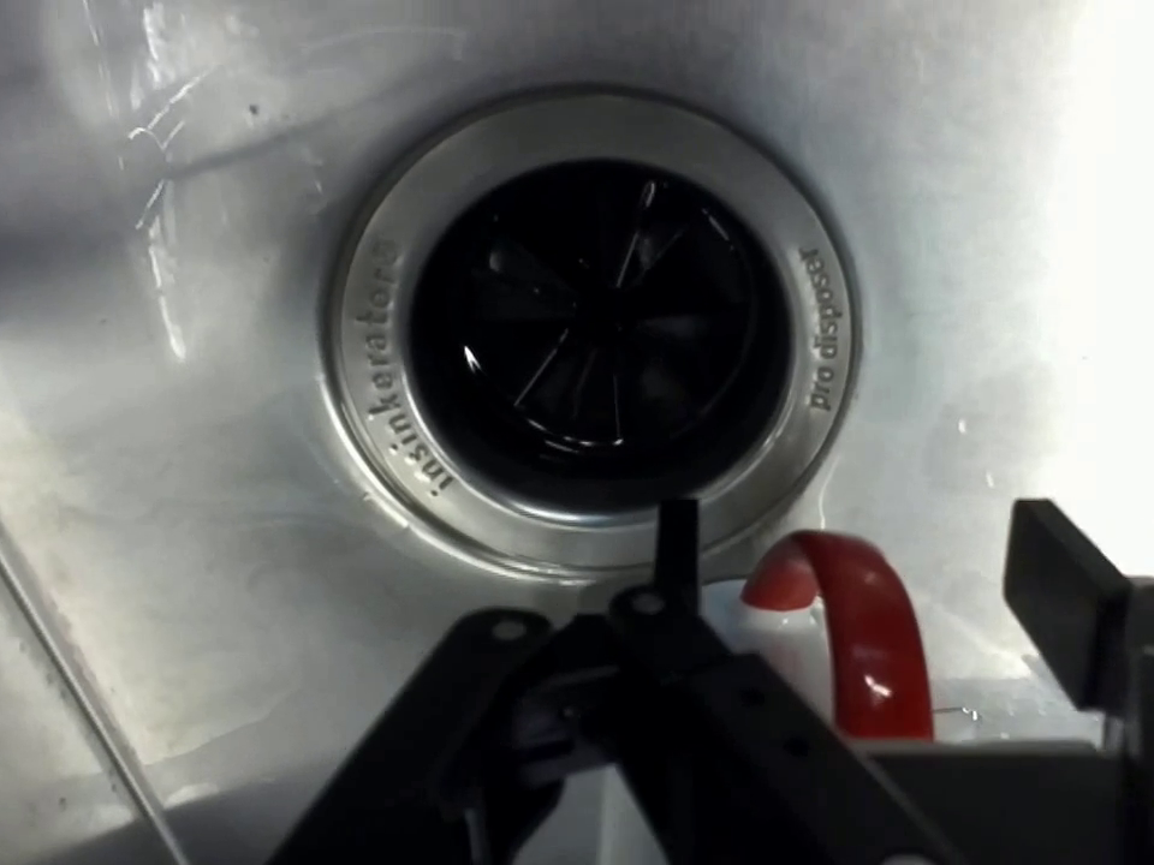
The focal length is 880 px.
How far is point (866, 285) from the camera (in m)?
0.195
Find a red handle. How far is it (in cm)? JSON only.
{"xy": [818, 562], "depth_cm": 16.2}
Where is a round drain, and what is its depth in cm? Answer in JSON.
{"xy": [593, 326], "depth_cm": 21.6}
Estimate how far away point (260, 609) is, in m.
0.218
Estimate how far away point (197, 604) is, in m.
0.216
